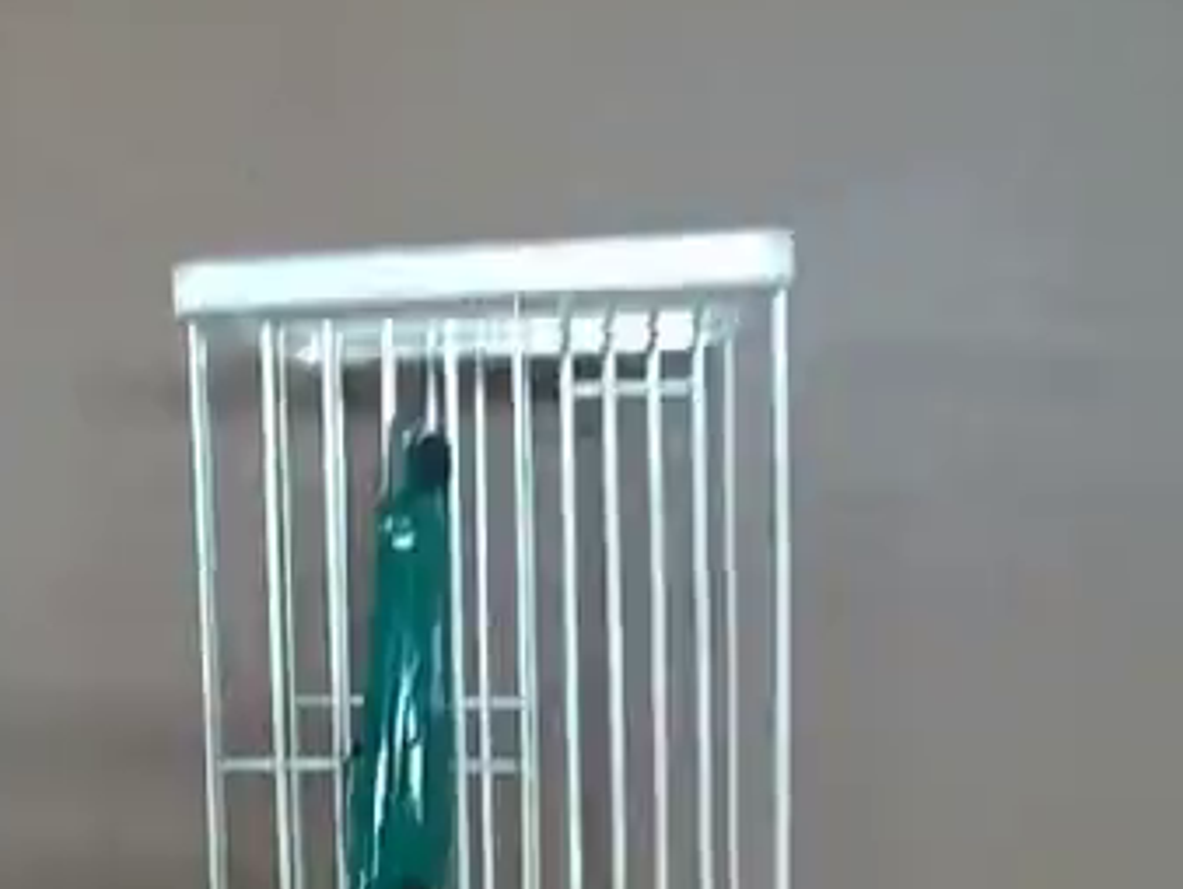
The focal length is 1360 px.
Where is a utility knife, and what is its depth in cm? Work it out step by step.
Position in the image: (407, 708)
Edge pixels: (362, 705), (453, 705)
Span in the image = 453 - 362 = 91 px
Real span ~ 3.0 cm
Distance from the camera = focal length * real span / span in the image = 1360 * 3.0 / 91 = 44.8 cm
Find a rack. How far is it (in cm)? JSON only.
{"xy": [750, 638], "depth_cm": 55.4}
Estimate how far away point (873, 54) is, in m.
0.534
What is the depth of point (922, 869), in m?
0.552
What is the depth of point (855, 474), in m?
0.545
